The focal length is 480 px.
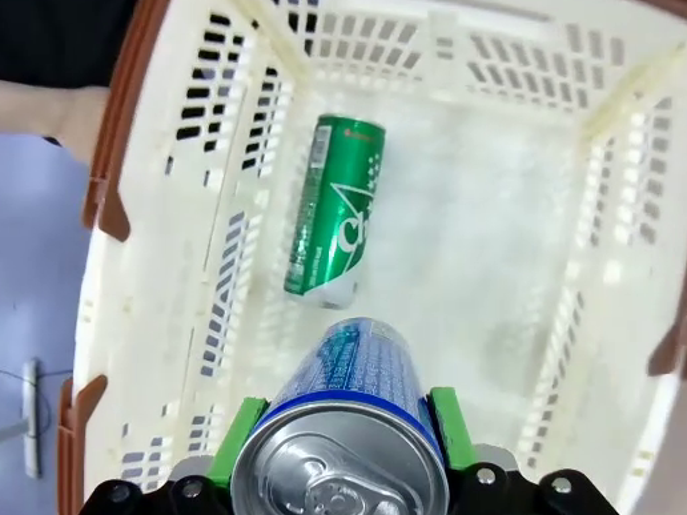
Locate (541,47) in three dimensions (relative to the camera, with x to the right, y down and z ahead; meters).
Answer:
(0.104, -0.113, 0.225)

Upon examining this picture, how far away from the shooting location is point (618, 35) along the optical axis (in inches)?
7.19

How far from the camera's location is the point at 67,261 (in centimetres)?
145.8

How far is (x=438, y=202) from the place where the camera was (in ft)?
1.169

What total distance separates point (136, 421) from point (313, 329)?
16.3cm

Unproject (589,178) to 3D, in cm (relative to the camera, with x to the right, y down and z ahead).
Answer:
(17.9, -6.0, 32.1)

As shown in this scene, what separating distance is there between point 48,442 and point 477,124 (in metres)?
1.834

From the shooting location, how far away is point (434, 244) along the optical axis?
0.357 metres

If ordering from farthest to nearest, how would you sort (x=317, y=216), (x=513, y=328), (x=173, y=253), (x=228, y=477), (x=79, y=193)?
(x=79, y=193), (x=513, y=328), (x=317, y=216), (x=173, y=253), (x=228, y=477)

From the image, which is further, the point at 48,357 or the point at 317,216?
the point at 48,357

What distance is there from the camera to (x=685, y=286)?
0.142 metres

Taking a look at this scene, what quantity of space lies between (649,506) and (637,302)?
26.4 centimetres

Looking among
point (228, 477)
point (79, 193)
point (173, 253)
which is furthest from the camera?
point (79, 193)

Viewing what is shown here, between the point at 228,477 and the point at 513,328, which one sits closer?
the point at 228,477

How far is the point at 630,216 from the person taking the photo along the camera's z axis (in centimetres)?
22.6

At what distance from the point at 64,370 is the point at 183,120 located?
1.585 metres

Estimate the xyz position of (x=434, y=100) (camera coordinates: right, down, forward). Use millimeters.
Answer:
(69, -121, 353)

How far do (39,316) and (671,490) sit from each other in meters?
1.805

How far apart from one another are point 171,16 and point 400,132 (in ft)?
0.683

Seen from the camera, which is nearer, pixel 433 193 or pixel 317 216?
pixel 317 216

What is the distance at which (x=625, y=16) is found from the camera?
0.163 m

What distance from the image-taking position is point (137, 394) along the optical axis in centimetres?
24.4

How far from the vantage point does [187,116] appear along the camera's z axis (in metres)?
0.239
